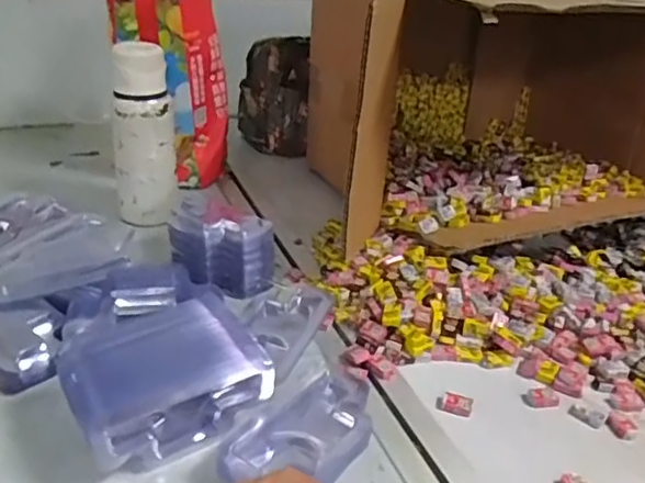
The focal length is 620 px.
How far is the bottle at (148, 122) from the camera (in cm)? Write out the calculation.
Edge pixels: (138, 41), (148, 227)
Actual span ≈ 22.8 cm
Span in the image = √((148 - 138)² + (227 - 41)²) = 186 px
Distance from the camera = focal length × actual span / span in the image = 620 × 22.8 / 186 = 76.0 cm
